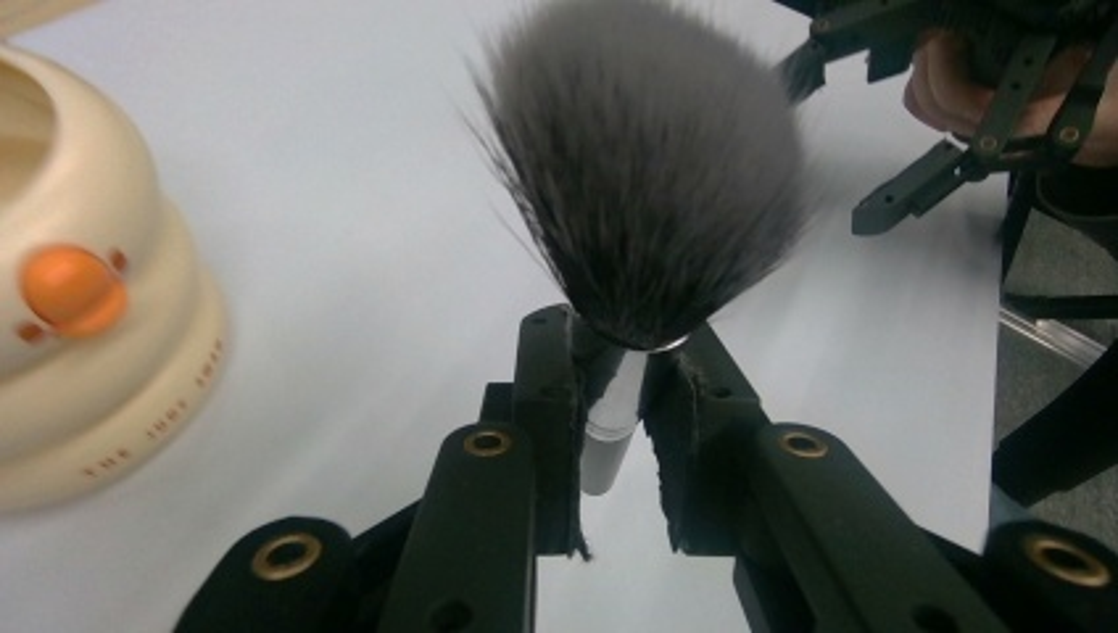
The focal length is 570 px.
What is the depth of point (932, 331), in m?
0.295
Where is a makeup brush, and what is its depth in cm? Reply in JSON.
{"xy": [642, 143], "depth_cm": 6.8}
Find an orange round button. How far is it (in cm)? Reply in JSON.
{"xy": [75, 296], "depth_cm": 12.2}
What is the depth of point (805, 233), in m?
0.317
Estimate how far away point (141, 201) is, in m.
0.140
